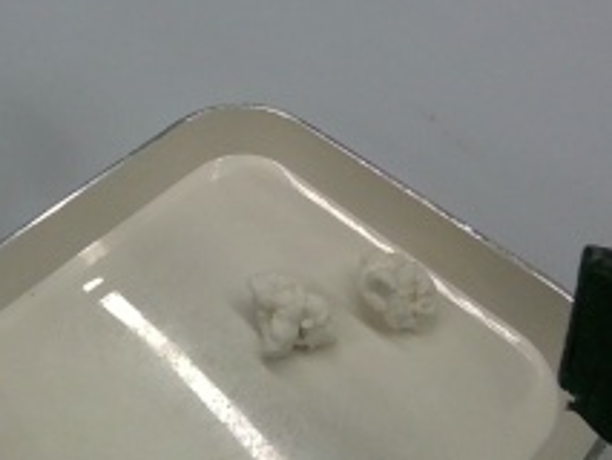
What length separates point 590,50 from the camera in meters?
0.262

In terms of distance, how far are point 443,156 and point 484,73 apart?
0.050 metres

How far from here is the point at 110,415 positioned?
6.41 inches

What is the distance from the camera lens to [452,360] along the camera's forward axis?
0.578ft

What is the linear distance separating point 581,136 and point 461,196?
5.3 centimetres

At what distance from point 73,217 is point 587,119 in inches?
7.18

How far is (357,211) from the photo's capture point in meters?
0.203

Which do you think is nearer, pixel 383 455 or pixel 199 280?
pixel 383 455

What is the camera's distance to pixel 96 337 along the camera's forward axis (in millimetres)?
177

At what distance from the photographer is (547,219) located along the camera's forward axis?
0.210 metres

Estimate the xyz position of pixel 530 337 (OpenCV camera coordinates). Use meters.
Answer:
(0.059, 0.029, 0.178)

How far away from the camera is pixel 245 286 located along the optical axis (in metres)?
0.189

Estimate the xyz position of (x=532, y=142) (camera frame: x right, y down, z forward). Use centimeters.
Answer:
(7.7, -3.1, 23.0)

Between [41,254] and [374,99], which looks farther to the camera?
[374,99]

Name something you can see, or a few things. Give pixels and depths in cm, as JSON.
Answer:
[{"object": "tray", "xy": [211, 127], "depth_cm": 21.4}]

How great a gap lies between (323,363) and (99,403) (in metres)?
0.063

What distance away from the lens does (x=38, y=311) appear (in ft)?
0.596
